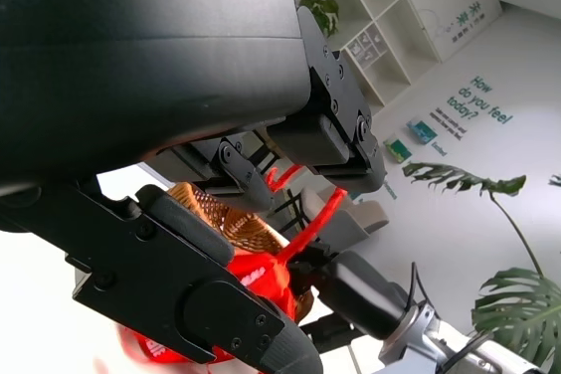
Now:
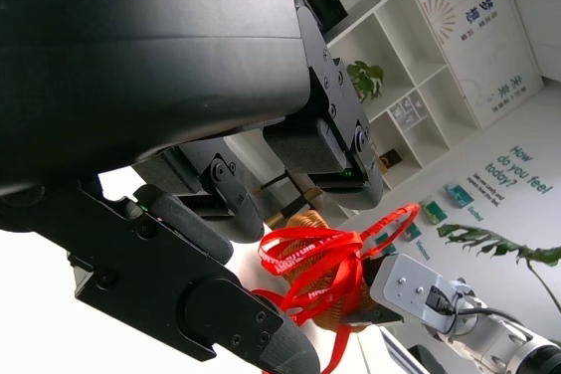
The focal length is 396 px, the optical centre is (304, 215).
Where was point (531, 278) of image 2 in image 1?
[494, 209]
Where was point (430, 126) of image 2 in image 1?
[390, 62]
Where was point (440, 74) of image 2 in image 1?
[397, 4]
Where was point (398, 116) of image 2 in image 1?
[357, 53]
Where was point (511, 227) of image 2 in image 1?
[473, 159]
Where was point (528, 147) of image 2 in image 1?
[488, 77]
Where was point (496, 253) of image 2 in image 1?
[461, 188]
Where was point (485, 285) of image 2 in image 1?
[449, 220]
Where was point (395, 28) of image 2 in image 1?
out of view
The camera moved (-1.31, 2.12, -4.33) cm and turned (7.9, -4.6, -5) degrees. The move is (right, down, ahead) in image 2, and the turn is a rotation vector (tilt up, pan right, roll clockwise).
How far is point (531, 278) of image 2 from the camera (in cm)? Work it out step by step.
Match in image 1: (494, 209)
Lens distortion: small
Without the rotation = (494, 209) rotated by (-7.9, 4.6, 5) degrees = (534, 284)
Shift in y = 284 - 278 = 6 px, too small to triangulate
Estimated depth ≈ 282.2 cm
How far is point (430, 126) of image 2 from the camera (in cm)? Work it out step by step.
Match in image 1: (390, 62)
Lens distortion: small
Without the rotation = (390, 62) rotated by (-7.9, 4.6, 5) degrees = (430, 128)
Shift in y = 128 - 126 = 2 px, too small to triangulate
Estimated depth ≈ 426.3 cm
